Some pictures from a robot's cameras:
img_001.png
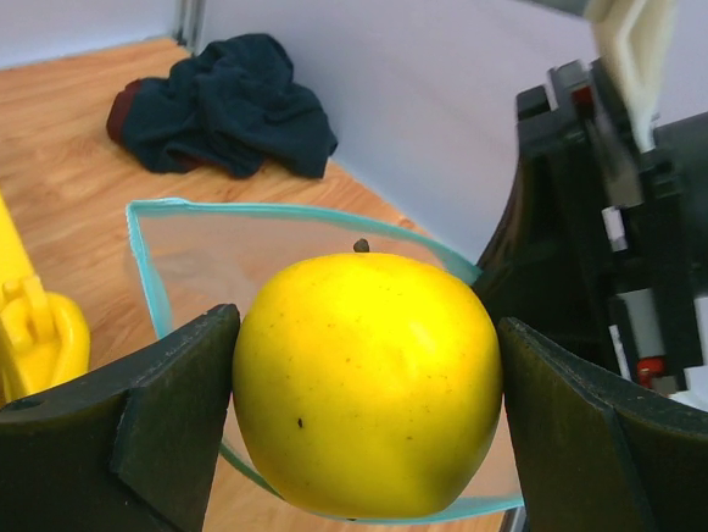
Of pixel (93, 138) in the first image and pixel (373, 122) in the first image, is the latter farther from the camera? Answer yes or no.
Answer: Yes.
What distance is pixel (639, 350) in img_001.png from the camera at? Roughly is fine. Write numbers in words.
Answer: One hundred forty-five millimetres.
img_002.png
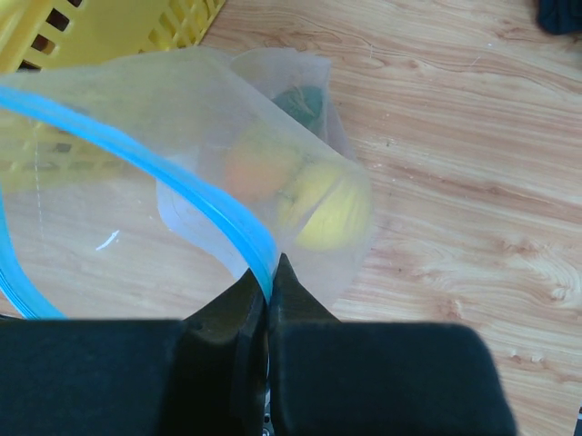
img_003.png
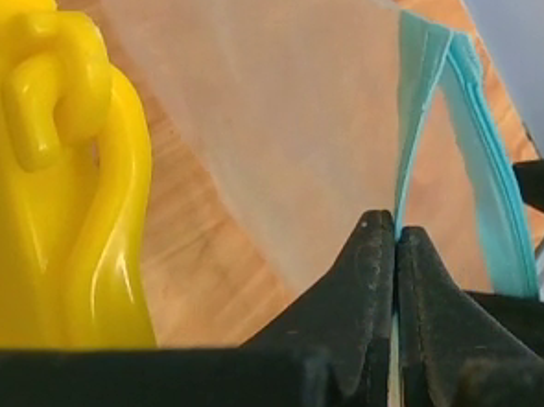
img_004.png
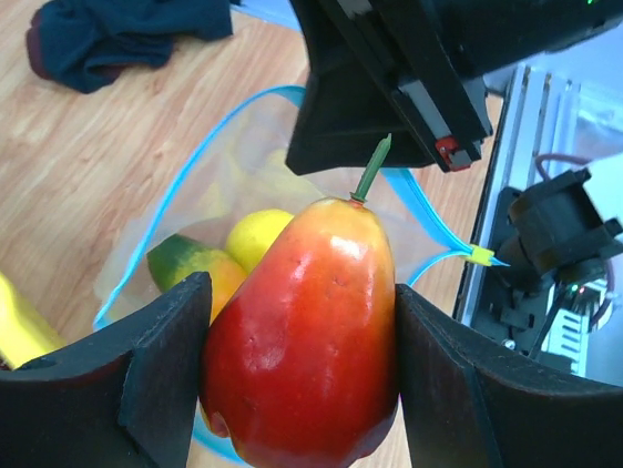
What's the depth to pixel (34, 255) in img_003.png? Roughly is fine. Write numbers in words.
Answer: One hundred sixteen millimetres.
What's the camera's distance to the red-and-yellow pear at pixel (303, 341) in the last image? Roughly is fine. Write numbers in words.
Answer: One hundred eight millimetres.
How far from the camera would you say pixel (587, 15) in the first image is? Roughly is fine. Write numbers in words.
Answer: One hundred seventeen millimetres.
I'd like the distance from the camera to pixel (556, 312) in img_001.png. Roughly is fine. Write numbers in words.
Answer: One hundred sixty-eight millimetres.
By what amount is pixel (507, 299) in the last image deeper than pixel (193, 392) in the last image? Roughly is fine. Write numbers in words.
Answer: Three hundred twenty-eight millimetres.
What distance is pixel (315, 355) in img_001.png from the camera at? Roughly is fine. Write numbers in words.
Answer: One hundred eleven millimetres.
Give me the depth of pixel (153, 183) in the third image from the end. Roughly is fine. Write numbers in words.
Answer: Three hundred eighty-eight millimetres.
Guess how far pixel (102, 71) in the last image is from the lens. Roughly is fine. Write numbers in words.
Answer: Five hundred thirty-two millimetres.
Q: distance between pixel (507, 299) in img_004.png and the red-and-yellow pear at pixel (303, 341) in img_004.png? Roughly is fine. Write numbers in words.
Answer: Four hundred two millimetres.
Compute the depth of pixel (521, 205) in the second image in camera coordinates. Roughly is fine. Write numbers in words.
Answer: Three hundred seventy-eight millimetres.
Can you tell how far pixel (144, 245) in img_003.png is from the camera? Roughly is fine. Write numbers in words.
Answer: Three hundred eighty-nine millimetres.
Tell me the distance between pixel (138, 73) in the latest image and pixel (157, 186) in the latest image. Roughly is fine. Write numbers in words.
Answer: One hundred seventy-five millimetres.
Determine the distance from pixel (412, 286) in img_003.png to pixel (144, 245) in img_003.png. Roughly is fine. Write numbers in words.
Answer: Two hundred ninety-seven millimetres.
